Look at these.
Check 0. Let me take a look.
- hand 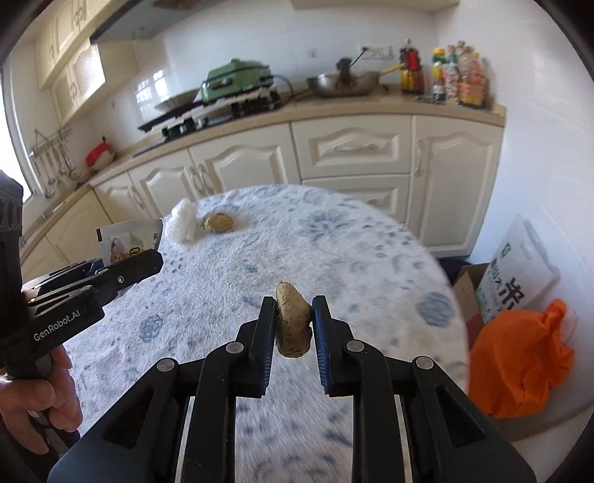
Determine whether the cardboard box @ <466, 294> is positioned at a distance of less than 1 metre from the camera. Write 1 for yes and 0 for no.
1
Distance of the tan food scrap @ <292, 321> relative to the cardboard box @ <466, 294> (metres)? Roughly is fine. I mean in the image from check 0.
0.92
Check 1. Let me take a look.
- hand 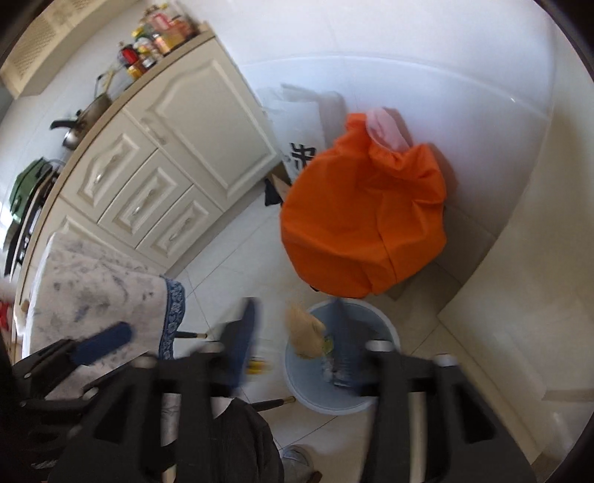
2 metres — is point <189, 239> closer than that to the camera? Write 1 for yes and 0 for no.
1
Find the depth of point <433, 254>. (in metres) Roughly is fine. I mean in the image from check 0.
0.94
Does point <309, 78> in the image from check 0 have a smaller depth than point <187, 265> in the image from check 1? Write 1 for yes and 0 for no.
1
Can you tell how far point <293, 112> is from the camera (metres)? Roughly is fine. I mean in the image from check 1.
0.47
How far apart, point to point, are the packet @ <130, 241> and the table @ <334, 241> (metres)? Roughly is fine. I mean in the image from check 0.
0.22
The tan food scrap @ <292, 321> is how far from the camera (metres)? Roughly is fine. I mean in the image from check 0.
0.11
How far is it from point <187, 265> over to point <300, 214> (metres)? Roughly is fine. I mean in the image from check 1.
0.86
